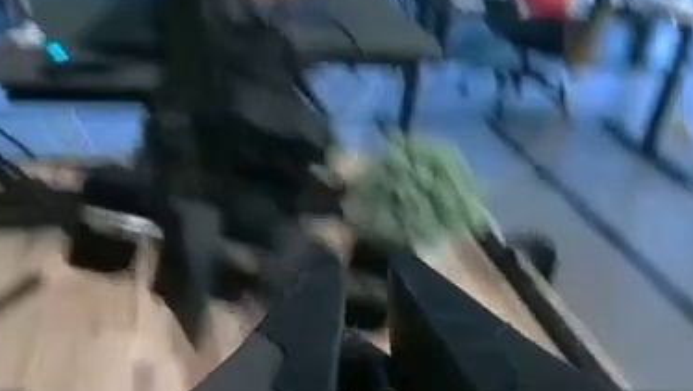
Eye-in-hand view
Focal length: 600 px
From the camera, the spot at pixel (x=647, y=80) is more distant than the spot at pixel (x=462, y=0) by 1.39 metres.
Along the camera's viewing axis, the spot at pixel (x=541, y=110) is 3.56 metres out.
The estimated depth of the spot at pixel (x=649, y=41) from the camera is 3.71 metres.
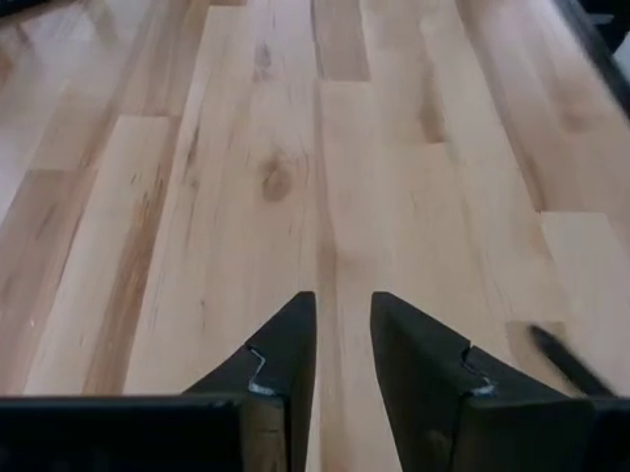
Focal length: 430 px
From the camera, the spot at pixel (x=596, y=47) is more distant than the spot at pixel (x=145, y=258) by 0.13 metres.
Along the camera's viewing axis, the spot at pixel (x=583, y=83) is 0.33 metres out.
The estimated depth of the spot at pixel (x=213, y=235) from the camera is 0.24 metres.
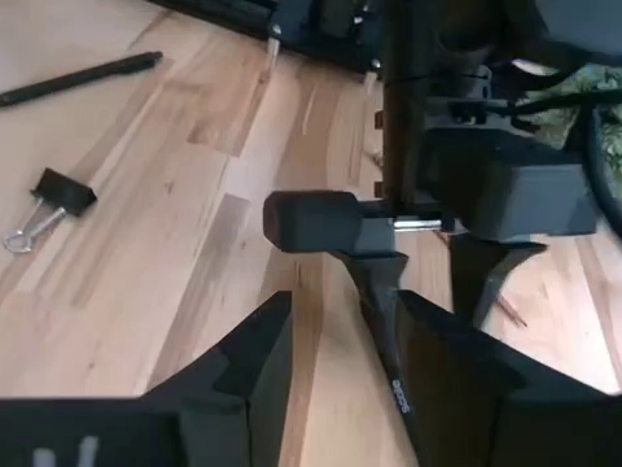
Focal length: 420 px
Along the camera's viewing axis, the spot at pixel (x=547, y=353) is 0.30 metres out.
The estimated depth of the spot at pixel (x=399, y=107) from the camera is 0.20 metres.
